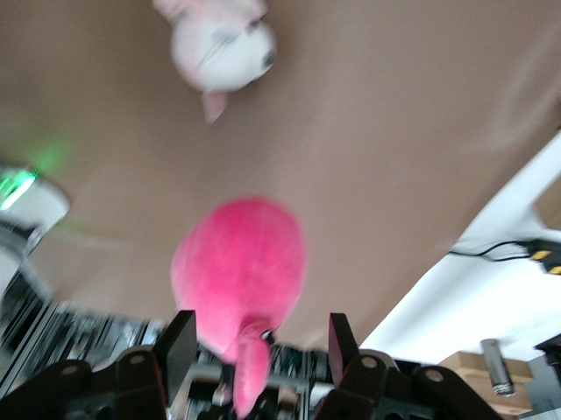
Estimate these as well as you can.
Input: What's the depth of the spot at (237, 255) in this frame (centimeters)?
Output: Approx. 33.3 cm.
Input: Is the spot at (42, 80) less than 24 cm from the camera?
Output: Nope.
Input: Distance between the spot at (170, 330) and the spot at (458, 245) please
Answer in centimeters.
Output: Approx. 83.5 cm.
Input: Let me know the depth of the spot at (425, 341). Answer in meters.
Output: Approx. 1.260 m.
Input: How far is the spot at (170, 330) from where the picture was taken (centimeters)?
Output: Approx. 13.6 cm.
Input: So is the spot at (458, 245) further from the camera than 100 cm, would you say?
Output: Nope.
